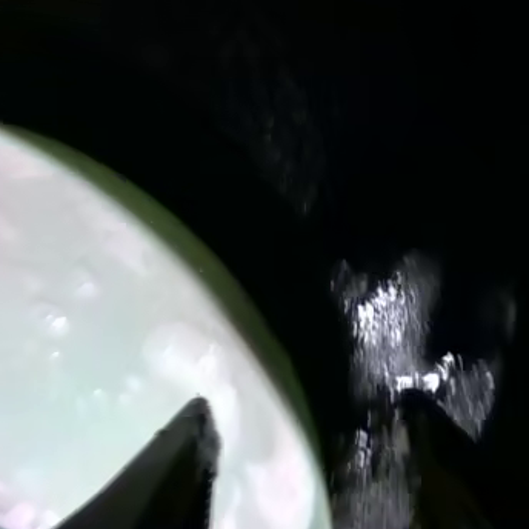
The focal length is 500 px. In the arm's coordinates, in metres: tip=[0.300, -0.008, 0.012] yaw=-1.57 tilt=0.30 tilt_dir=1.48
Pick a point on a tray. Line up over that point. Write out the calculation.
Tray: at (499, 162)
Spot straight below the gripper: (322, 366)
Offset right in the image: about 0.030 m
Offset up in the image: about 0.050 m
Image right, in the arm's axes = (cos(yaw), sin(yaw)) = (cos(-1.57), sin(-1.57)) = (0.001, -1.000)
Image up, in the arm's axes = (-sin(yaw), cos(yaw)) = (1.000, 0.001)
Move = offset right * image right + offset up * image up = 0.030 * (0.001, -1.000) + 0.050 * (1.000, 0.001) = (0.050, -0.030) m
Goal = tip + move = (0.300, -0.008) + (0.050, -0.030) = (0.350, -0.038) m
Distance to move = sqrt(0.050^2 + (-0.030)^2) = 0.058 m
Already lined up (within 0.02 m)? 0.058 >= 0.02, so no
